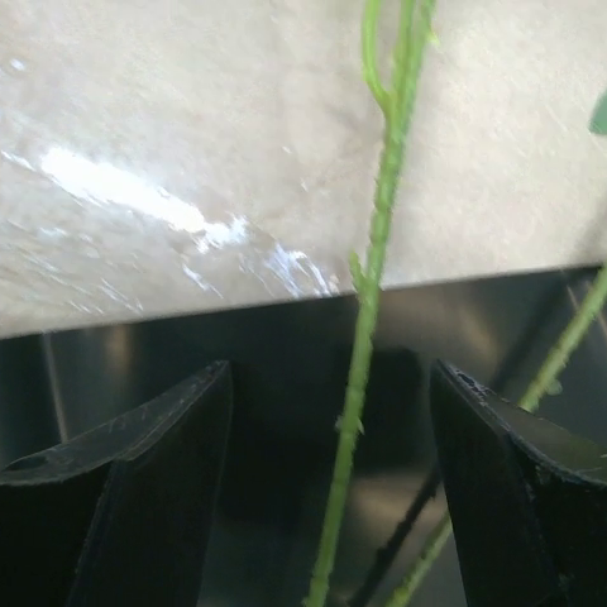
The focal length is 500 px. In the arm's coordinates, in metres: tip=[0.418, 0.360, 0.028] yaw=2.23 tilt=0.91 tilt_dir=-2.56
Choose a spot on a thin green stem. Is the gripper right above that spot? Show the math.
Thin green stem: pixel (398, 101)
Where the gripper would land: (328, 369)
Error right in the image ≈ 0.019 m
Error up in the image ≈ 0.077 m
Image right, in the arm's axes = (cos(yaw), sin(yaw)) = (cos(2.23), sin(2.23)) = (-0.612, 0.790)
Image up, in the arm's axes = (-sin(yaw), cos(yaw)) = (-0.790, -0.612)
Move = error right × image right + error up × image up = 0.019 × (-0.612, 0.790) + 0.077 × (-0.790, -0.612) = (-0.072, -0.032) m
New position = tip + move = (0.418, 0.360) + (-0.072, -0.032) = (0.346, 0.328) m
Distance to move = √((-0.072)² + (-0.032)²) = 0.079 m
Lined up (within 0.02 m)? 0.079 ≥ 0.02, so no
